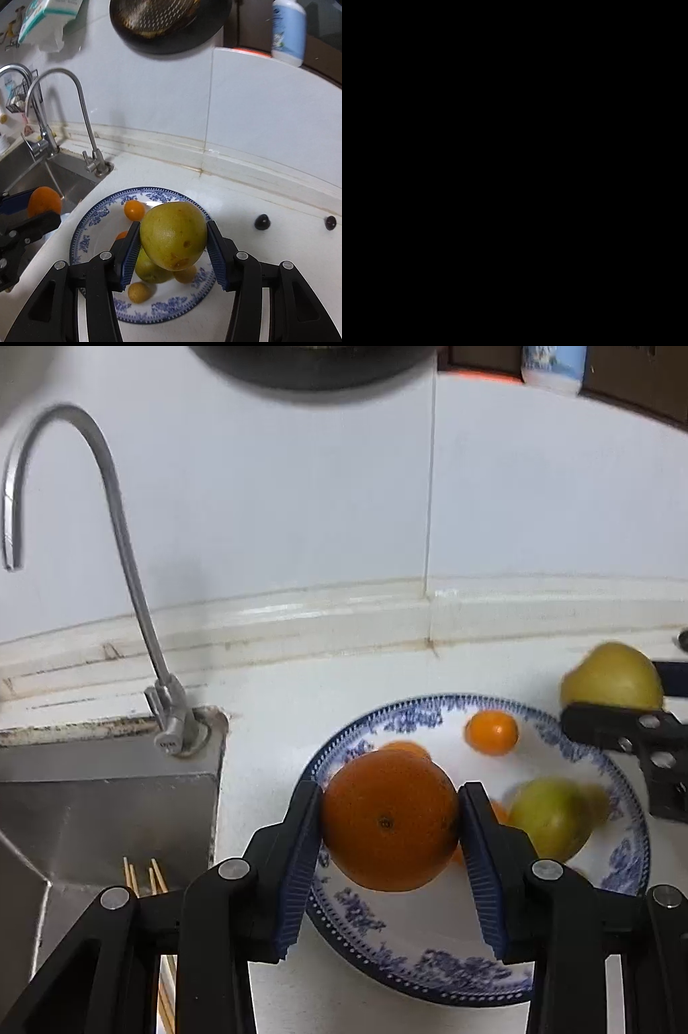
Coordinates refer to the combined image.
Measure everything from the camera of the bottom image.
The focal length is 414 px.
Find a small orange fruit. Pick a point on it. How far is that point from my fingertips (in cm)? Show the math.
Where the fingertips would meet: pixel (389, 794), depth ~ 13.1 cm
Small orange fruit: pixel (492, 732), depth ~ 26.7 cm
Forward = object depth - fingertip depth = 26.7 - 13.1 = 13.6 cm
Right of the fingertips ~ 6.8 cm
Down from the fingertips ~ -0.4 cm
Total distance = sqrt(forward**2 + right**2 + down**2) = sqrt(13.6**2 + 6.8**2 + (-0.4)**2) = 15.2 cm
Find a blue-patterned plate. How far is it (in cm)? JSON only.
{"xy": [415, 964], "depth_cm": 16.1}
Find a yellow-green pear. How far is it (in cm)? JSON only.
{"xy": [613, 676], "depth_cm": 15.3}
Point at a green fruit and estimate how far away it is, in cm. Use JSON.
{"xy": [549, 823], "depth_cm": 19.0}
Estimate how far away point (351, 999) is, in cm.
15.3
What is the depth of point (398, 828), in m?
0.099
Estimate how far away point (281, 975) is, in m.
0.161
